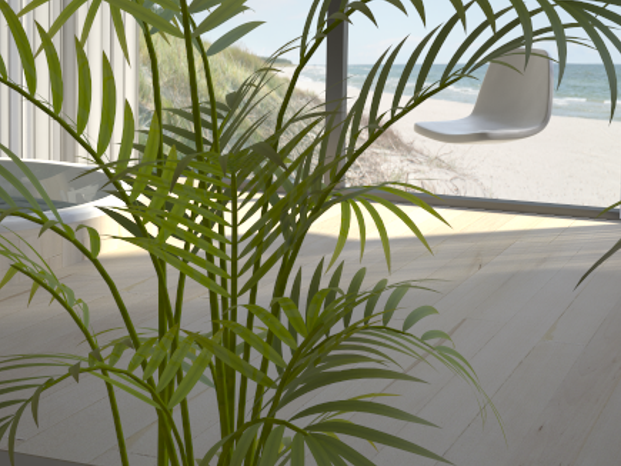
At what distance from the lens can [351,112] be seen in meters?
1.38

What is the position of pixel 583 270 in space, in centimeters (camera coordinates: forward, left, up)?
(402, -87, -12)

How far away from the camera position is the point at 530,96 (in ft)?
15.1

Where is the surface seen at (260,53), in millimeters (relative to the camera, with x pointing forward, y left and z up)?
(15140, 600, 2159)

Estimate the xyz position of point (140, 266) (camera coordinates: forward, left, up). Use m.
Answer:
(4.00, 0.53, -0.10)

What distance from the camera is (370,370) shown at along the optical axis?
1283 millimetres

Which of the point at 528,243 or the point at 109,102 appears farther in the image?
the point at 528,243

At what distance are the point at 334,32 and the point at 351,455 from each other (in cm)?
414

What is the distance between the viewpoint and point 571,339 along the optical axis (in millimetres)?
3230

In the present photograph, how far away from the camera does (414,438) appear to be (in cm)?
252

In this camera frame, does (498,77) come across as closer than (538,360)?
No

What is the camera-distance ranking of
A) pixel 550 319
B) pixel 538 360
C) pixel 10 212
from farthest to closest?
1. pixel 550 319
2. pixel 538 360
3. pixel 10 212

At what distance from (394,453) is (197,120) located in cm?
129

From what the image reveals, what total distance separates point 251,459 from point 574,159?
46.6 feet

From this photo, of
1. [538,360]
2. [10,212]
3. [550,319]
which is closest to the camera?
[10,212]

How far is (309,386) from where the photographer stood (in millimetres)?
1291

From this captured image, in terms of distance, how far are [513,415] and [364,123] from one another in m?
12.9

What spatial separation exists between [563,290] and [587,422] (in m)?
1.16

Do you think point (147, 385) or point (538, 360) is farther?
point (538, 360)

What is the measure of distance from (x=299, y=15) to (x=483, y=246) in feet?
36.4

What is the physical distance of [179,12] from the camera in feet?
4.13

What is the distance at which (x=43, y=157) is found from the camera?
5.75 m

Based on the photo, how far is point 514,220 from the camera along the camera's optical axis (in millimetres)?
4874
